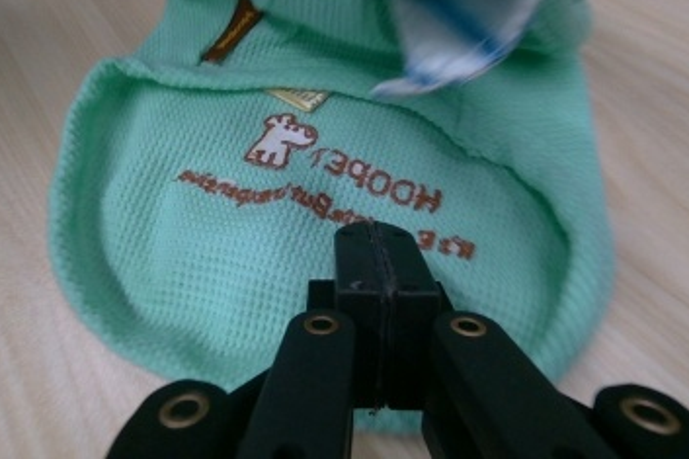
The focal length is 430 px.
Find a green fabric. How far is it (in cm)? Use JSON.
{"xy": [192, 235], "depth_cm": 13.6}
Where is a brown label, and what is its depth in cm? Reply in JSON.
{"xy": [246, 18], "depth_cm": 16.8}
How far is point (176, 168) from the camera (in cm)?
14.8
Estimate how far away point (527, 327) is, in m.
0.115
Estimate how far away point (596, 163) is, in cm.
13.7
